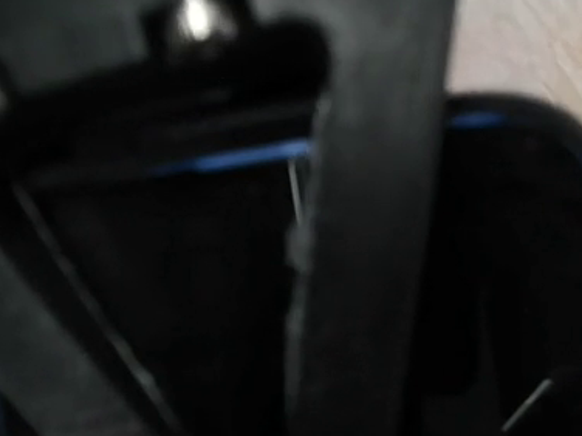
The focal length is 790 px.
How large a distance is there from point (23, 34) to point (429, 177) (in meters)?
0.036

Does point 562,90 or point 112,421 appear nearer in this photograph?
point 112,421

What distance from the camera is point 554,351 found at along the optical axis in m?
0.080

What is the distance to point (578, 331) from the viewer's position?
79 millimetres

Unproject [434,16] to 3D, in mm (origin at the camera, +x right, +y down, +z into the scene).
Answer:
(12, -16, 63)

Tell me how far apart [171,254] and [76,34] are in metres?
0.028

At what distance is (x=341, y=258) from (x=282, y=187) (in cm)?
1.8

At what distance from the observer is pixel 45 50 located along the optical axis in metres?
0.064

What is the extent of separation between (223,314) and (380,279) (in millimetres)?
22

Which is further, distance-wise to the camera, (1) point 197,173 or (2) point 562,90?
(2) point 562,90

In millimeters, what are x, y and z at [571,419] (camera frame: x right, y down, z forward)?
(30, 21, 79)

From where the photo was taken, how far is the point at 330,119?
6.5 centimetres

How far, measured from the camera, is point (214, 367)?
0.271ft

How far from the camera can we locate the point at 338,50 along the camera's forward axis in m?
0.064

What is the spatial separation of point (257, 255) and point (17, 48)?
0.033 m

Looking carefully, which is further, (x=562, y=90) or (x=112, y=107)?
(x=562, y=90)

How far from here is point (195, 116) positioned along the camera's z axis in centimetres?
8.3

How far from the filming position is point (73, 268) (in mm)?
82

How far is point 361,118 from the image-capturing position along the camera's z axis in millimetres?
65

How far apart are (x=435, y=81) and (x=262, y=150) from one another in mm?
23

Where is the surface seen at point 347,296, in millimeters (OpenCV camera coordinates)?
(5, 7, 68)
